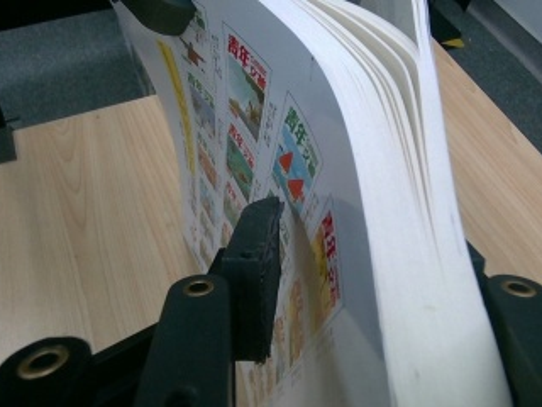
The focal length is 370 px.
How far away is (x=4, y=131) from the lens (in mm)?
395

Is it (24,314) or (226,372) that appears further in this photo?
(24,314)

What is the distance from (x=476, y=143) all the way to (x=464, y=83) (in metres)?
0.096

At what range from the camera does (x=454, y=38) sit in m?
1.397

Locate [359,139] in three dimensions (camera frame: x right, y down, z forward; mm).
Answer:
(17, -12, 69)

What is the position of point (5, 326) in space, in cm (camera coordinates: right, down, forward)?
(-20.4, 9.5, 30.4)

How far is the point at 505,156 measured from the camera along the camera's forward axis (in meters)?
0.385

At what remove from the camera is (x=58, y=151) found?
387 millimetres

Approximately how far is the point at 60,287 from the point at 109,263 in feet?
0.133

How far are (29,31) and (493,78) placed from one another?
1715mm

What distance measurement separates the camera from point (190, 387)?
50mm

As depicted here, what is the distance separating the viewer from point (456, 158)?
0.383 m

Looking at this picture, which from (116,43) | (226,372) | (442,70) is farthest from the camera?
(116,43)

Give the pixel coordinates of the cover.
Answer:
(287, 128)

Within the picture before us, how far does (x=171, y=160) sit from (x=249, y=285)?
32.9 cm

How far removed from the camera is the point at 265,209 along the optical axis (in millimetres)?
91

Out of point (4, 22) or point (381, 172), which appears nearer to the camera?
point (381, 172)

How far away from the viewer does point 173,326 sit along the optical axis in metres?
0.060
